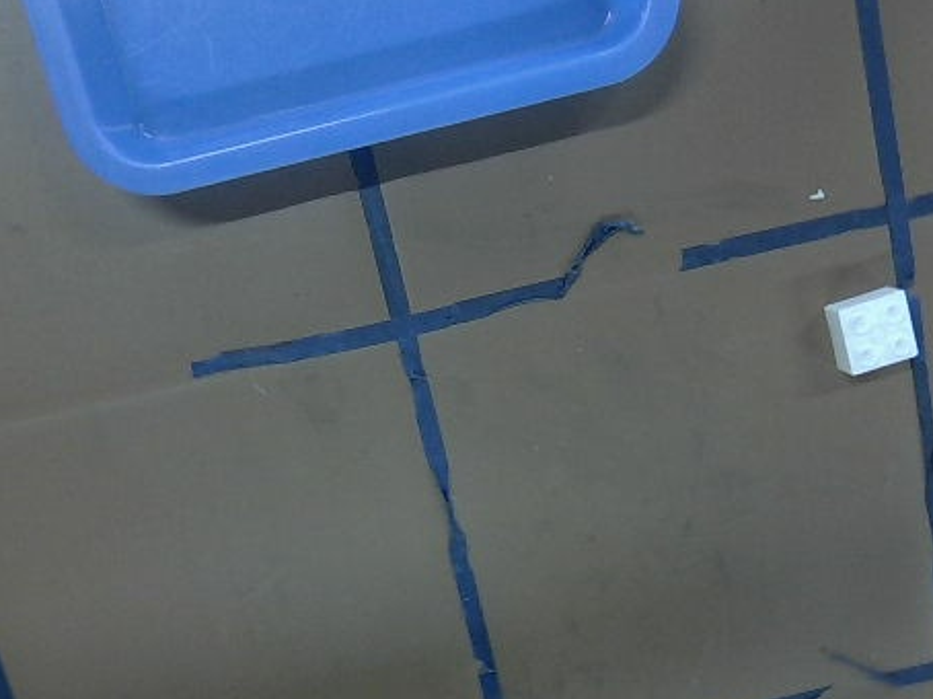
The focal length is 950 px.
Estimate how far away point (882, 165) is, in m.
0.442
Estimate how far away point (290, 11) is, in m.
0.416
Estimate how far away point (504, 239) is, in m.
0.441
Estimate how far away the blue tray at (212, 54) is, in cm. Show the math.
True span: about 25.1 cm
Opposite edges: (44, 59), (652, 59)
Span in the image = 652 - 44 = 608 px
Distance from the camera = focal length * true span / span in the image = 950 * 25.1 / 608 = 39.2 cm
